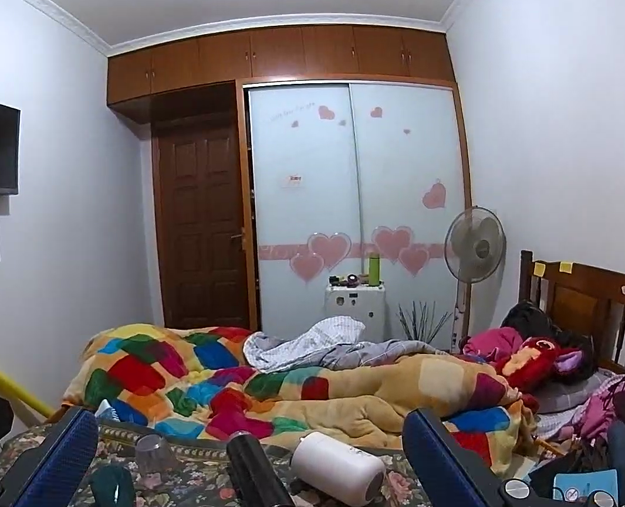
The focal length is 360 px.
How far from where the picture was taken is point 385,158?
233.4 centimetres

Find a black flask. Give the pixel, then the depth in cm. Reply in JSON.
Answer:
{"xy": [262, 483], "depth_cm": 42.2}

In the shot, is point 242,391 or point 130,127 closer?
point 242,391

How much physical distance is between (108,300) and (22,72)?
162.9 centimetres

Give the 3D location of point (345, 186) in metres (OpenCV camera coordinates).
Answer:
(0.221, -0.437, 2.349)

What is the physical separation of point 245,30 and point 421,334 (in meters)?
2.438

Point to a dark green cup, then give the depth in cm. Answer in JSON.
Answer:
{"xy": [115, 494], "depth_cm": 36.9}

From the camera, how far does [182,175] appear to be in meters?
2.913

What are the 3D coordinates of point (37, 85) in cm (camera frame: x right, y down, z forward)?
(-140.9, -101.2, 140.6)

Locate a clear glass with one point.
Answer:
(154, 453)

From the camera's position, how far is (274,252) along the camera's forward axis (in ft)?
7.784

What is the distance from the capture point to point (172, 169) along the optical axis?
290.6 centimetres

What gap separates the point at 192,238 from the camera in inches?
115.96

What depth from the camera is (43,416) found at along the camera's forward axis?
1.239 meters

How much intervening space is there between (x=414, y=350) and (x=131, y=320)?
2.256 m

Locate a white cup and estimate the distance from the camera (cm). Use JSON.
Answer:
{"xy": [338, 468], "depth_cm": 44.1}

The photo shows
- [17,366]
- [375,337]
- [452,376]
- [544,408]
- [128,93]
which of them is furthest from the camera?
[128,93]

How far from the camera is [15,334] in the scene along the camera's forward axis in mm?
1231

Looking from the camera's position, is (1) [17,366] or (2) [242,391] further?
(1) [17,366]

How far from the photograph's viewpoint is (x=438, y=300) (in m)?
2.360

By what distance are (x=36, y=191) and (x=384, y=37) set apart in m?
2.431

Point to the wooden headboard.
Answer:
(611,304)
